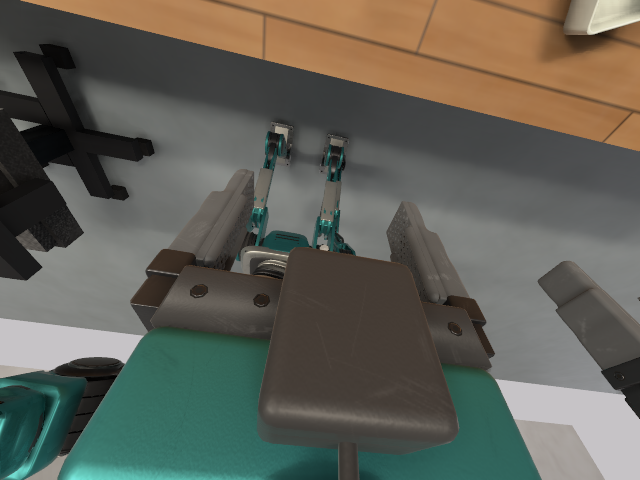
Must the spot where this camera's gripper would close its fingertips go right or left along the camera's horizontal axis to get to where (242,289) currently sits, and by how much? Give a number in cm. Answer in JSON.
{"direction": "left", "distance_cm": 2.7}

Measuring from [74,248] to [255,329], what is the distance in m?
2.576

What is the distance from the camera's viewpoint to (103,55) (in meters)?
0.991

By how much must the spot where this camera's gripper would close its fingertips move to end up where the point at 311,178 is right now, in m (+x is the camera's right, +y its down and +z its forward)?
(-0.053, -0.328, 1.175)

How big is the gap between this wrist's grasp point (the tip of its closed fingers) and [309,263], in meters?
0.108

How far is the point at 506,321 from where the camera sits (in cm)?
224.7

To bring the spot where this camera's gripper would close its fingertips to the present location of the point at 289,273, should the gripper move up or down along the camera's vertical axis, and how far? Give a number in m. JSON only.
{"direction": "down", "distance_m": 0.031}

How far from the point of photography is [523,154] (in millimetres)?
1193

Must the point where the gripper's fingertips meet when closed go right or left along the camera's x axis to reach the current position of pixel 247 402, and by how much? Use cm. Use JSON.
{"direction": "left", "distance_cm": 1.9}

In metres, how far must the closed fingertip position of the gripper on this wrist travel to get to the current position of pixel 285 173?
1.229

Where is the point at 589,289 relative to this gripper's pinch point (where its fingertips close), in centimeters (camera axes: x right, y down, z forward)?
(18.6, 5.9, 0.8)

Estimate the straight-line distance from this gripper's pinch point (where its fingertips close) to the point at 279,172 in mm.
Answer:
1234

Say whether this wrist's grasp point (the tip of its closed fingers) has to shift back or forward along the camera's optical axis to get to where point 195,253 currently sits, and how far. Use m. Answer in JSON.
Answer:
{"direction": "back", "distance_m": 0.069}

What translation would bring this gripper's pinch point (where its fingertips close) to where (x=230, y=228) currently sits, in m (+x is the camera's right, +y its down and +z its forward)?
(-0.044, 0.019, -0.052)

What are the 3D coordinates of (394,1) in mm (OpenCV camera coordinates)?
(98, -315, 308)

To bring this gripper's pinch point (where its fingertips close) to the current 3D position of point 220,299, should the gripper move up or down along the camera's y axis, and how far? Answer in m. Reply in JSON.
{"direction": "down", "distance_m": 0.041}

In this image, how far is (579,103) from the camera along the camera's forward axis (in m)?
0.375

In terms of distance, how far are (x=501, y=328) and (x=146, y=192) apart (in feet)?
10.678

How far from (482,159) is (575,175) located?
53.3 cm

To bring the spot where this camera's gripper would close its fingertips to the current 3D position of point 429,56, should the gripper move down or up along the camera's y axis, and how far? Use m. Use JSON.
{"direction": "up", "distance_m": 0.247}
